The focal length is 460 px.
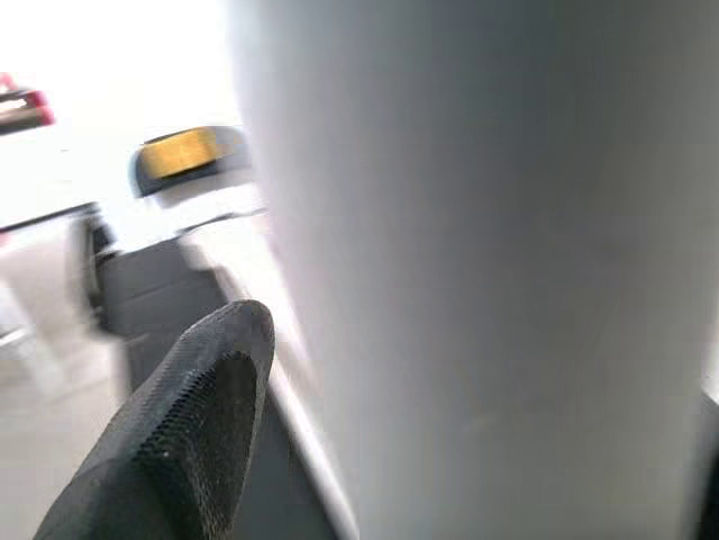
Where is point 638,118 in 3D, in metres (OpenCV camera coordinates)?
(0.044, -0.023, 0.072)

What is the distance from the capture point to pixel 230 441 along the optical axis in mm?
65

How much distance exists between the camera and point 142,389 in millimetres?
65

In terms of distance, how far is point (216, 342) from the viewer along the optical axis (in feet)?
0.233

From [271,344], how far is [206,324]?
13 millimetres

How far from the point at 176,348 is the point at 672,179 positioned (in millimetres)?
87

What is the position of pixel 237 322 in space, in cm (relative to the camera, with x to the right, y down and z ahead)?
(-2.1, 1.0, 7.8)

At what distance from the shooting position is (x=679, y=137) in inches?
2.89

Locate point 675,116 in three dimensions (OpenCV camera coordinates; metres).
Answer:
(0.050, -0.023, 0.072)

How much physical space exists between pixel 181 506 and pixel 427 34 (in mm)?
75

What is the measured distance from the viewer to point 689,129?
0.239 ft

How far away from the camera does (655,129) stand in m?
0.073

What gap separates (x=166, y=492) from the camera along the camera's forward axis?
5.5 centimetres

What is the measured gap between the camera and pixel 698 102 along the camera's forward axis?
2.78 inches

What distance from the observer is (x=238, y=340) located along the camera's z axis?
74 millimetres
